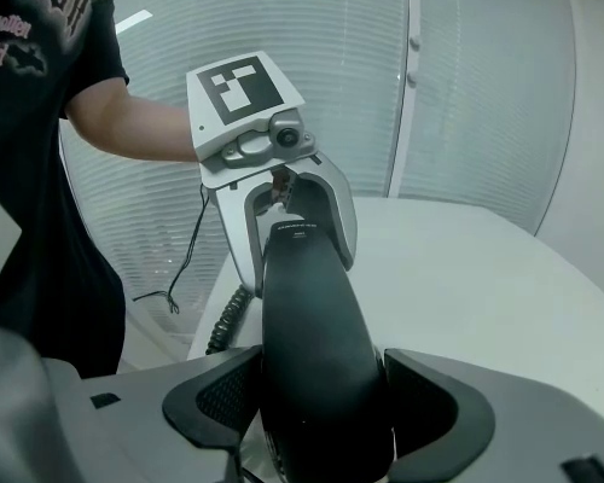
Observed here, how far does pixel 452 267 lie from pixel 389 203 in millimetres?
277

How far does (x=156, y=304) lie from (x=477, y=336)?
1.104 meters

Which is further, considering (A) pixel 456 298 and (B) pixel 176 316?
(B) pixel 176 316

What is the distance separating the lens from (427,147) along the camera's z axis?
447 mm

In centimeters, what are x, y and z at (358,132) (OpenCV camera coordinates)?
(14.3, -29.5, 43.8)

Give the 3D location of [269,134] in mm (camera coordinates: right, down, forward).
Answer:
(-28, -89, 142)

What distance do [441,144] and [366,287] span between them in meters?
0.555

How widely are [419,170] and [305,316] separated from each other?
588 millimetres

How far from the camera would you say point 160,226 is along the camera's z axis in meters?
0.537

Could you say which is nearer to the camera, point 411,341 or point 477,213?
point 411,341

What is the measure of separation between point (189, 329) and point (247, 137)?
3.393ft

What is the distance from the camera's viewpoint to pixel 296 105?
0.136m

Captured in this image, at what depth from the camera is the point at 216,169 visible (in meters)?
0.149

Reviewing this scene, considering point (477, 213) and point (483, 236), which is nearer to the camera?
point (483, 236)

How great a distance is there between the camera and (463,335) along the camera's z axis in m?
0.131

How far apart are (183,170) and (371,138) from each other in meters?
0.524

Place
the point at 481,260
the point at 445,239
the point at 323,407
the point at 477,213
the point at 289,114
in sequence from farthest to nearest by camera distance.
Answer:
the point at 477,213
the point at 445,239
the point at 481,260
the point at 289,114
the point at 323,407

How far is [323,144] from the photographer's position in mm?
455

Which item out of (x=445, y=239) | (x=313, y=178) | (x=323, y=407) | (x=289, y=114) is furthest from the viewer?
(x=445, y=239)

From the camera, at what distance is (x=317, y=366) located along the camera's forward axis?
80 mm

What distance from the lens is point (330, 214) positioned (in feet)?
0.566

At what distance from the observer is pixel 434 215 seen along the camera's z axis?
39.8cm

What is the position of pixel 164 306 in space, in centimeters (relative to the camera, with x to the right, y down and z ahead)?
(-66.3, 29.4, 74.7)
